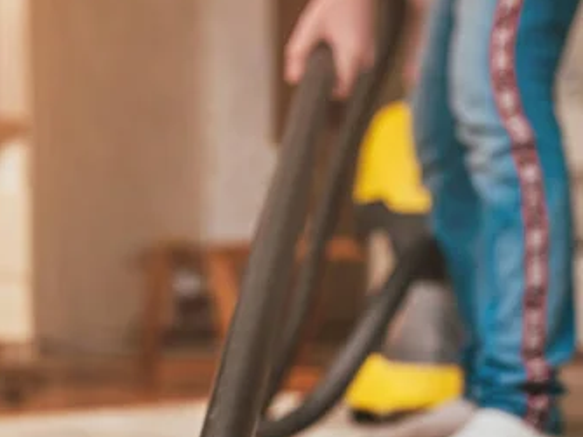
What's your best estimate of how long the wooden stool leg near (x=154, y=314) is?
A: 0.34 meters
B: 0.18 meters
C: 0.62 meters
A: 0.34 meters
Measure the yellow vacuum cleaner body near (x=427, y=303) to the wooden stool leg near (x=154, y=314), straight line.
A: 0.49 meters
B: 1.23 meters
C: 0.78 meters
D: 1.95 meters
D: 1.95 meters
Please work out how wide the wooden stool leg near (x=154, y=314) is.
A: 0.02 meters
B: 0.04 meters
B: 0.04 meters
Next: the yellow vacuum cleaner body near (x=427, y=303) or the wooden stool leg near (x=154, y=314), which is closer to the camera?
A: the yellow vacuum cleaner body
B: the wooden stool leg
A: the yellow vacuum cleaner body
